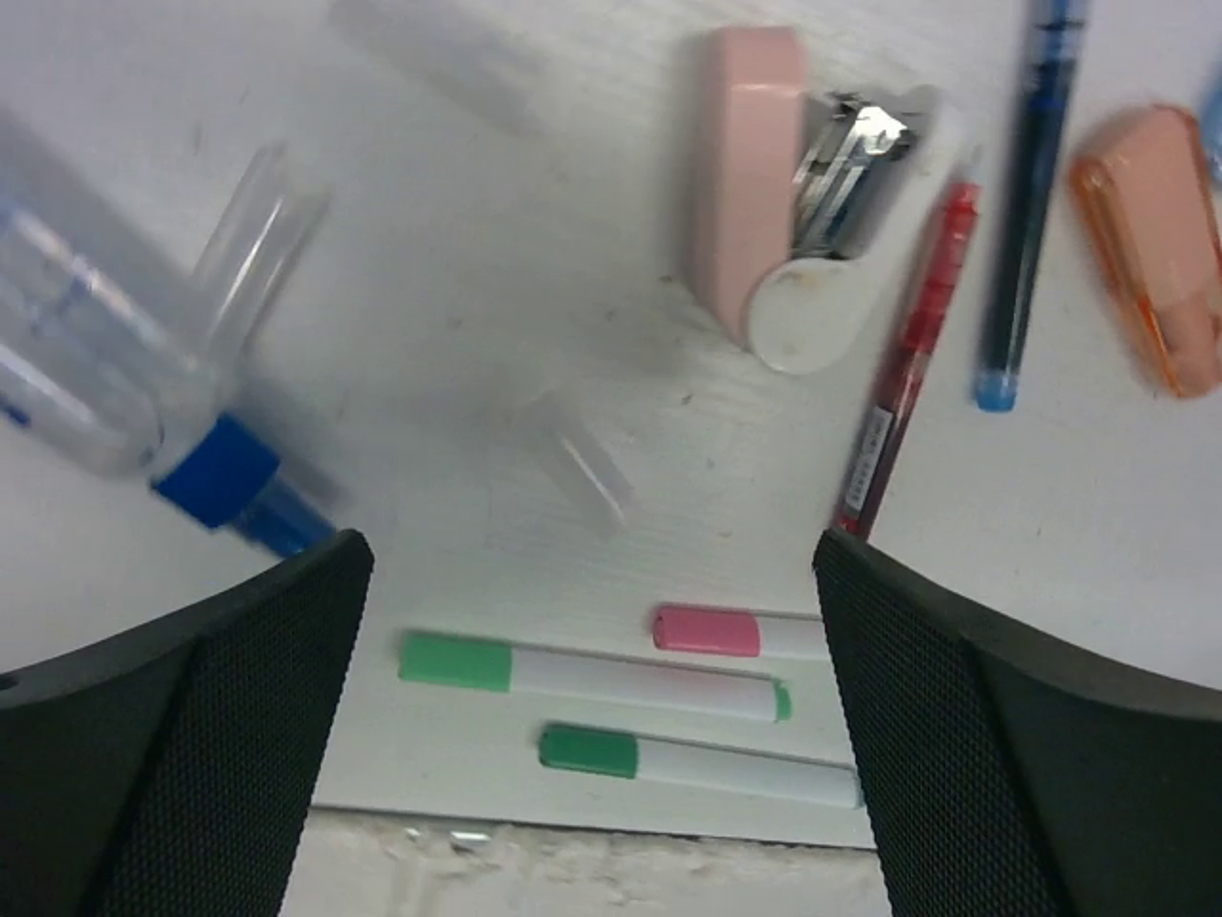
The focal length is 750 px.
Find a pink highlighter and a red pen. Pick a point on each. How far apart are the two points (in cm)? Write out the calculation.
Pink highlighter: pixel (684, 629), depth ≈ 21.8 cm
Red pen: pixel (905, 367), depth ≈ 19.2 cm
Difference in the image plane ≈ 9.2 cm
Depth difference = 21.8 - 19.2 = 2.6 cm
Total distance = sqrt(difference in the image plane^2 + depth difference^2) = sqrt(9.2^2 + 2.6^2) = 9.6 cm
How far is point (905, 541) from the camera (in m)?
0.227
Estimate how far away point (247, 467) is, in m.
0.158
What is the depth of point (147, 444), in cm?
14.7
